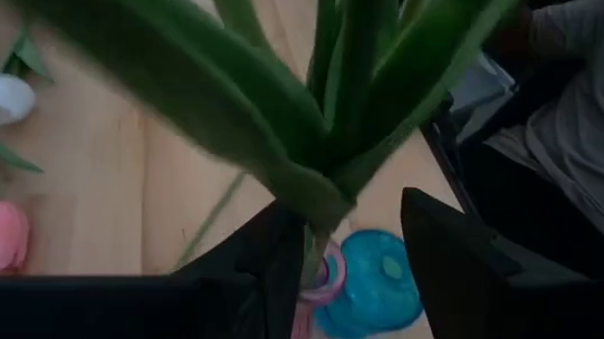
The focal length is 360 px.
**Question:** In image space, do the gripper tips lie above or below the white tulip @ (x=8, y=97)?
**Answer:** below

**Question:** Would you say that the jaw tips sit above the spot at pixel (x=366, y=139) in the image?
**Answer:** no

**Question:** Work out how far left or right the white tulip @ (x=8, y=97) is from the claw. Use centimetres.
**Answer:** left by 27.4 cm

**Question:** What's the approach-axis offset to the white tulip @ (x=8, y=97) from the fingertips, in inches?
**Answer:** 7.7 in

